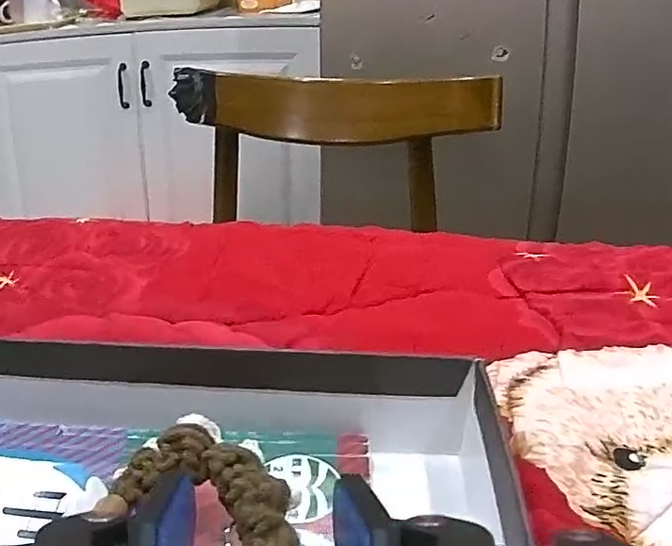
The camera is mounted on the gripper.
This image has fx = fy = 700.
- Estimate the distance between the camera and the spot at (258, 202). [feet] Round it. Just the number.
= 5
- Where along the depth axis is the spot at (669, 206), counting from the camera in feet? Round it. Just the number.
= 4
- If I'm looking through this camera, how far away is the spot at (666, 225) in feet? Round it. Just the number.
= 4
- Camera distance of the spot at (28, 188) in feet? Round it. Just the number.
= 6
